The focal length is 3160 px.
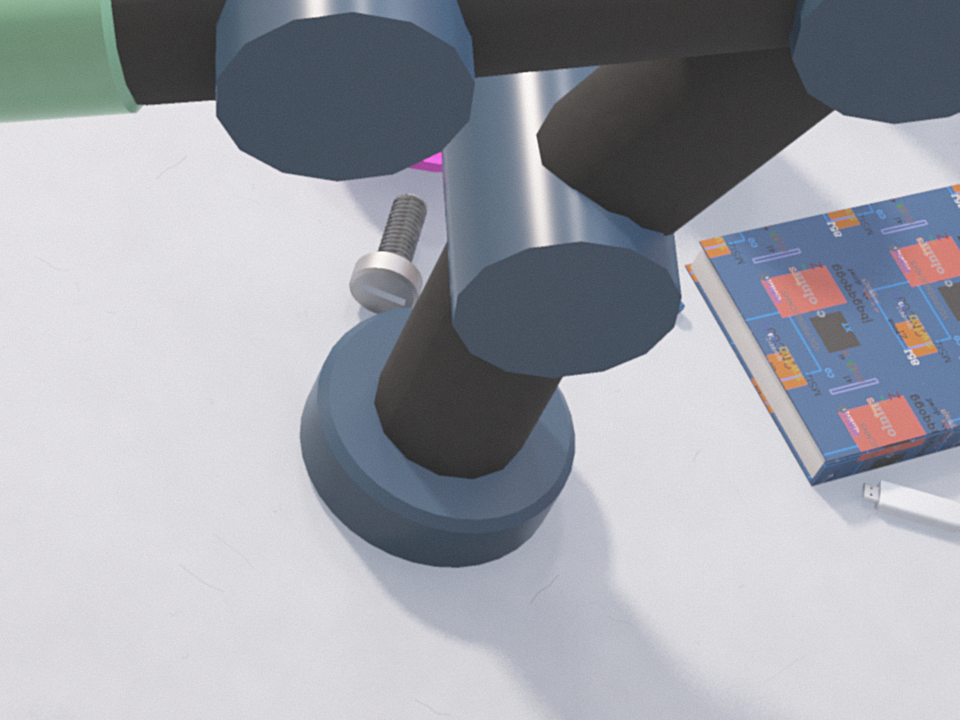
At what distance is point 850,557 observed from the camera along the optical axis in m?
1.359

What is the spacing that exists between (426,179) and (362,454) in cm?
18.7

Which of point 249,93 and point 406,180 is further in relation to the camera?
point 406,180

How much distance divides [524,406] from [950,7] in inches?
11.02

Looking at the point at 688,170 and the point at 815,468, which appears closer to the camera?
the point at 688,170

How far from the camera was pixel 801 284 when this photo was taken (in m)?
1.416

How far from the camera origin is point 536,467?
1.290 meters

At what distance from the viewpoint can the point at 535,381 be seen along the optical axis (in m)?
1.225

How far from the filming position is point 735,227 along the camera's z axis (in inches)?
57.10

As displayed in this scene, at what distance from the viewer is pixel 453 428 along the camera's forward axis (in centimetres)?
124.8

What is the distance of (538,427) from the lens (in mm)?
1302

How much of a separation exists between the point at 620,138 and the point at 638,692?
0.268 metres

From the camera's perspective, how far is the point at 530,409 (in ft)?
4.088

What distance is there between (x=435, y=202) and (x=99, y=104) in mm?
372

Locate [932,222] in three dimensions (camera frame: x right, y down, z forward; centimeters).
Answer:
(21.0, -6.4, 146.4)

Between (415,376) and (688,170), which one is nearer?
(688,170)

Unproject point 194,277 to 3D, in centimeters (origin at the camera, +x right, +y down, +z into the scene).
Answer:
(-12.1, -3.5, 133.6)
